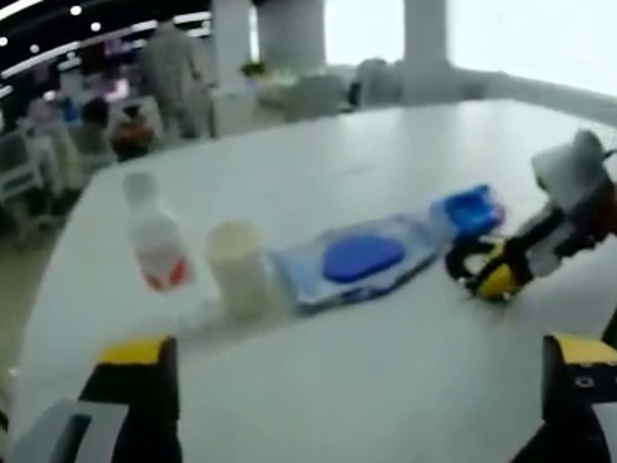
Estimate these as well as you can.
**Question:** What is the distance between the camera and the spot at pixel (342, 152)? Report lengths in centimeters. Reply in plain English.
**Answer:** The range from the camera to the spot at pixel (342, 152) is 81.0 cm.

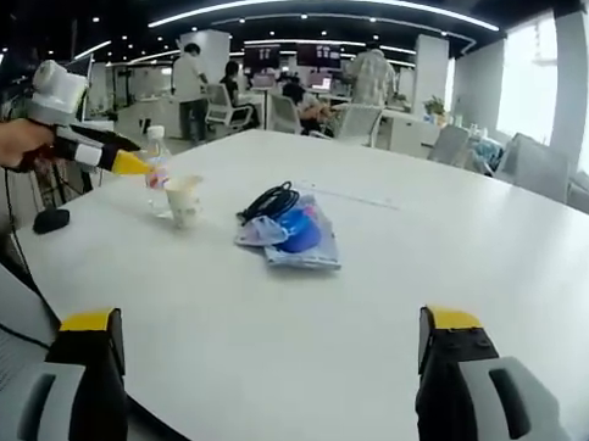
**Question:** What is the distance between the camera and the spot at pixel (222, 333)? Report lengths in centimeters. Reply in plain English.
**Answer:** The range from the camera to the spot at pixel (222, 333) is 26.7 cm.

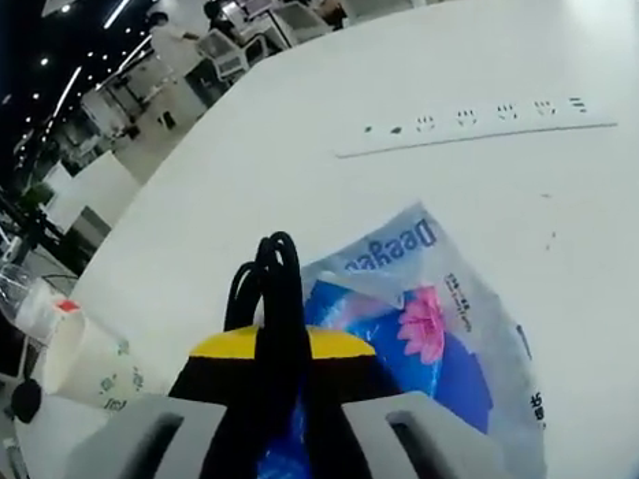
**Question:** What is the distance between the camera and the spot at pixel (38, 144)? Report lengths in centimeters. Reply in plain English.
**Answer:** The range from the camera to the spot at pixel (38, 144) is 320.6 cm.

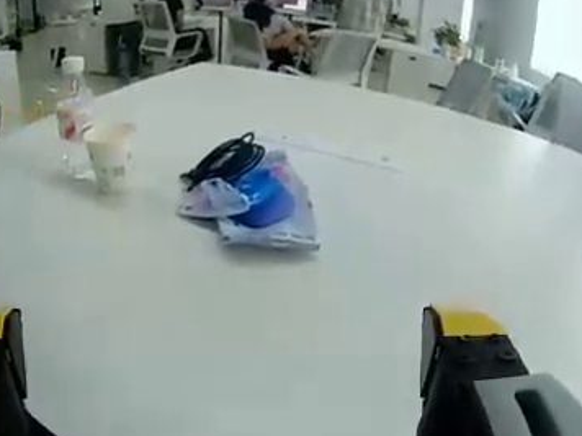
**Question:** What is the distance between the camera and the spot at pixel (232, 46)? Report lengths in centimeters. Reply in plain English.
**Answer:** The range from the camera to the spot at pixel (232, 46) is 258.9 cm.

